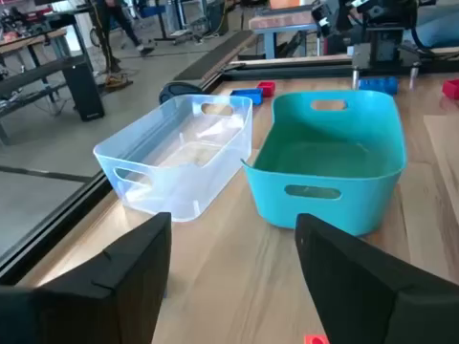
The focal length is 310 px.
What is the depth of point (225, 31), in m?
5.059
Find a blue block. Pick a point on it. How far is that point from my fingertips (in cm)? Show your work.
Where the fingertips would meet: at (240, 228), depth ≈ 11.0 cm
Blue block: at (384, 85), depth ≈ 56.1 cm
Ahead = object depth - fingertip depth = 56.1 - 11.0 = 45.1 cm
Right of the fingertips ≈ 30.6 cm
Down from the fingertips ≈ -18.2 cm
Distance = sqrt(ahead^2 + right^2 + down^2) = sqrt(45.1^2 + 30.6^2 + (-18.2)^2) = 57.5 cm
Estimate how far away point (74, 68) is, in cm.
304.0
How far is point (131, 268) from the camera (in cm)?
6.6
